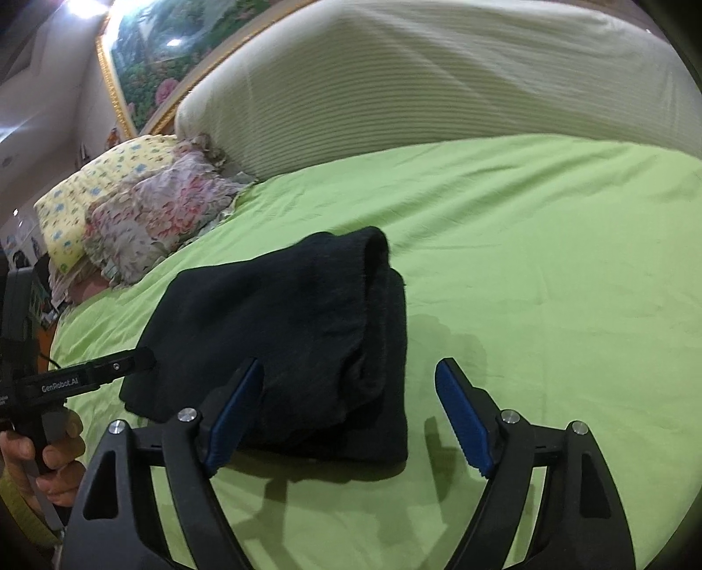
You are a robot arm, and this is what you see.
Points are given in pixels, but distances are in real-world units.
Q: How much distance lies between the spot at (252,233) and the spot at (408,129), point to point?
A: about 32.6 cm
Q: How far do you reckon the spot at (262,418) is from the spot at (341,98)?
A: about 49.6 cm
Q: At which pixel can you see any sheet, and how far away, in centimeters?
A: (549,263), 18.5 cm
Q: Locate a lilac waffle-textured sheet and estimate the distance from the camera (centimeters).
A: not found
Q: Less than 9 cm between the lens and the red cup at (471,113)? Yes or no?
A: can't see any red cup
